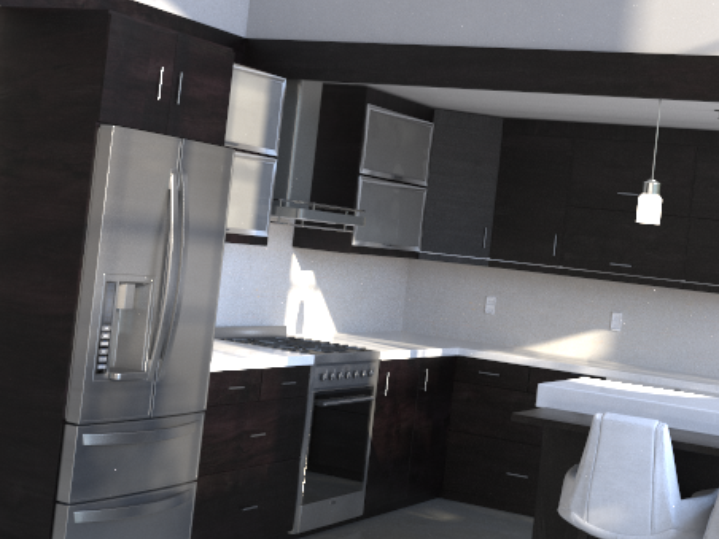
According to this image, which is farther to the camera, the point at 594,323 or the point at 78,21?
the point at 594,323

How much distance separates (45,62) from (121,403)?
1302 mm

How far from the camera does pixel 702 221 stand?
8.02 meters

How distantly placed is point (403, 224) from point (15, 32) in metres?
3.36

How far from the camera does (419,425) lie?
25.9 ft

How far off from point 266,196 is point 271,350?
735mm

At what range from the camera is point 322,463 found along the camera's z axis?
6.87 metres

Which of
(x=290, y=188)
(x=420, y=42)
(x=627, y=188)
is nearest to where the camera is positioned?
(x=420, y=42)

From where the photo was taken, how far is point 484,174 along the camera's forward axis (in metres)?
8.53

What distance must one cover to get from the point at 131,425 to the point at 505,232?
3.71 meters

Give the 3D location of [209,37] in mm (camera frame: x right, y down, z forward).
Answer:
(-723, -1117, 6709)

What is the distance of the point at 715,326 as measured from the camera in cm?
830

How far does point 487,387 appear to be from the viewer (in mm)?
8198

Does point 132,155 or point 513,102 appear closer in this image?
point 132,155

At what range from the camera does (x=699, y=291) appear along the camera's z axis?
8.35m

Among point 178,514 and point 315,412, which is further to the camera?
point 315,412

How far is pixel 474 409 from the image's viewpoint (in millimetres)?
8224

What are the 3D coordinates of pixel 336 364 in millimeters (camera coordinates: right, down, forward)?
(-114, 462, 6902)

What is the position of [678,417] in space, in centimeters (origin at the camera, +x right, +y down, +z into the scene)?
(121, 56, 548)

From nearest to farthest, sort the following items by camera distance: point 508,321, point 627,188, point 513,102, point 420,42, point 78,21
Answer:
point 78,21 < point 420,42 < point 513,102 < point 627,188 < point 508,321

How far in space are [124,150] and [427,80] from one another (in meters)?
1.92

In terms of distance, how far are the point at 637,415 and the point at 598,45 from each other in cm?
171

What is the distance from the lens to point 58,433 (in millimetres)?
5101
